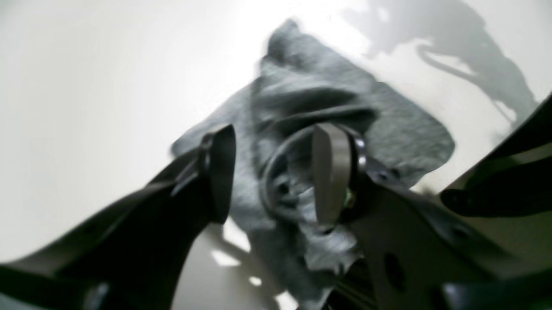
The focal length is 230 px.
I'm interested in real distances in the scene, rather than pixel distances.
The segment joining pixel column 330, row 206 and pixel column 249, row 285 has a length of 0.14 m.
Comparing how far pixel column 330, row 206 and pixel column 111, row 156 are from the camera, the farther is pixel column 111, row 156.
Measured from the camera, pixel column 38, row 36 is 0.24 m away.
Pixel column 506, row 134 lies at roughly 0.26 m from the camera.
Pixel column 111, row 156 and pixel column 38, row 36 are 0.17 m apart.
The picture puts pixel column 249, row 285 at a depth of 0.19 m.
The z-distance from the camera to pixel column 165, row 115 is 0.23 m.
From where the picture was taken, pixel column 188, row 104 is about 0.23 m away.
